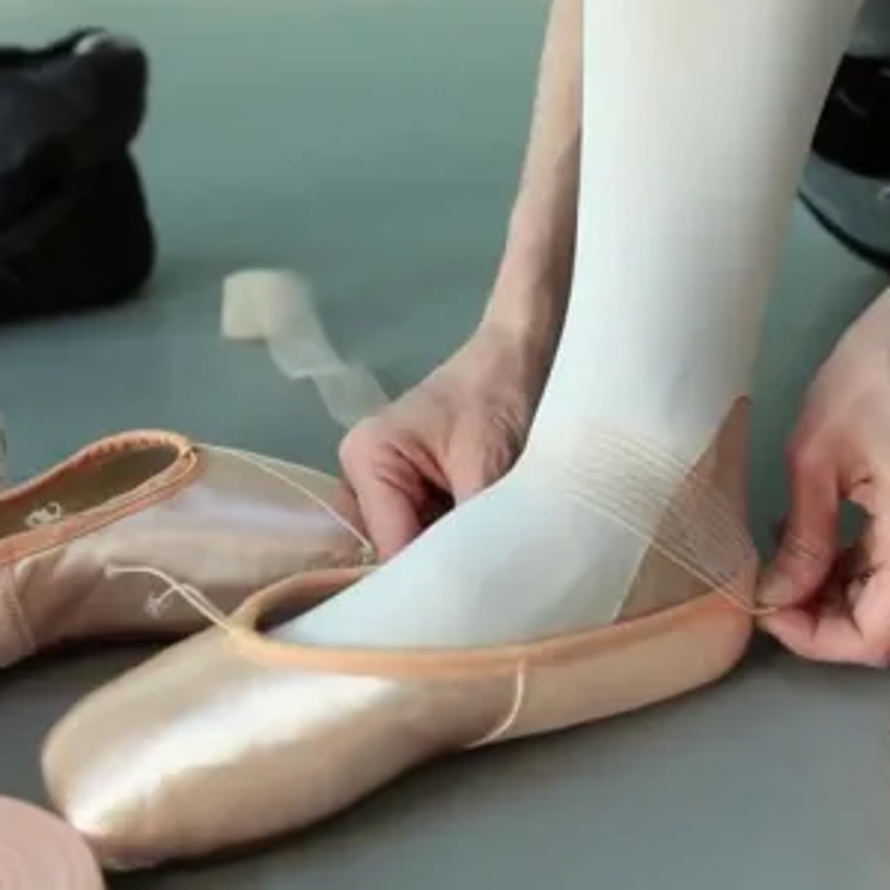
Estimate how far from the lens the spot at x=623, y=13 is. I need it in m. Around 1.020 m.
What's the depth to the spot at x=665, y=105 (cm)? Approximately 102.3 cm.
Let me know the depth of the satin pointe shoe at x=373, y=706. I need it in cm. I'd say 98.4 cm.
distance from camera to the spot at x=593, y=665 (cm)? 102.6 cm from the camera.
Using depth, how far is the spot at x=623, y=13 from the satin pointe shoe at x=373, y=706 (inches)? My estimate is 9.2 in.
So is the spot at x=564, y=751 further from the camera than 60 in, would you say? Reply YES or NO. NO
